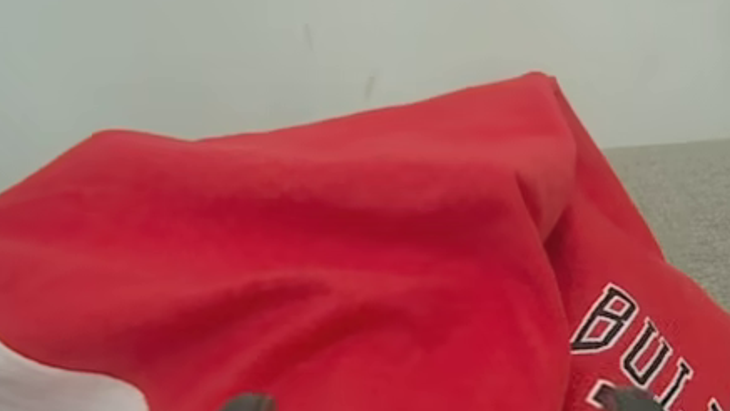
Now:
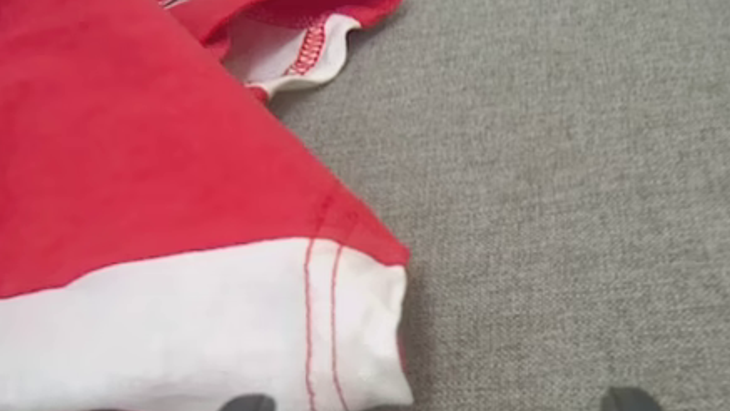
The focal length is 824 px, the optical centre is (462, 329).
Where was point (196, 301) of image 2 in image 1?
out of view
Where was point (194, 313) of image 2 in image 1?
out of view
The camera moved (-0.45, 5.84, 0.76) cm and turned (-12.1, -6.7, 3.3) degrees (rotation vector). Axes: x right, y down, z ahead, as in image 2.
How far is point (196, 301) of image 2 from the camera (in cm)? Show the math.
In image 1: out of view, so can't triangulate
Depth ≈ 14.6 cm
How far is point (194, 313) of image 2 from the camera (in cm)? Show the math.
In image 1: out of view, so can't triangulate
Depth ≈ 14.4 cm
